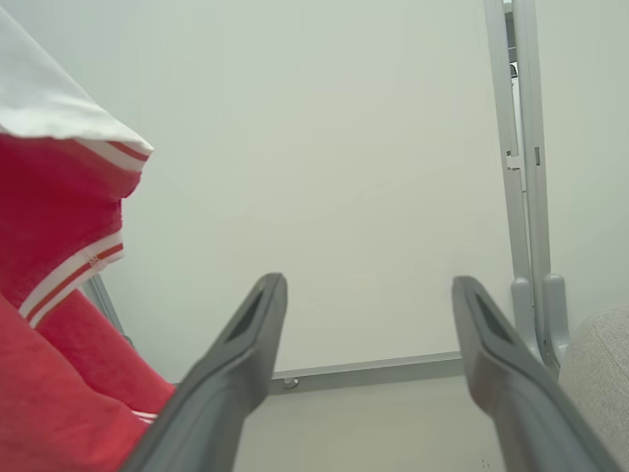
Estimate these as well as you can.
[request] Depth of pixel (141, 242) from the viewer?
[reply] 984 millimeters.
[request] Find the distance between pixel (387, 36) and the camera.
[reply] 751 millimeters.
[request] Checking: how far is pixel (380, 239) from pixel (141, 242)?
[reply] 546 millimeters.
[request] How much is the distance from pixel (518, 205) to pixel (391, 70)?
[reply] 354 millimeters.
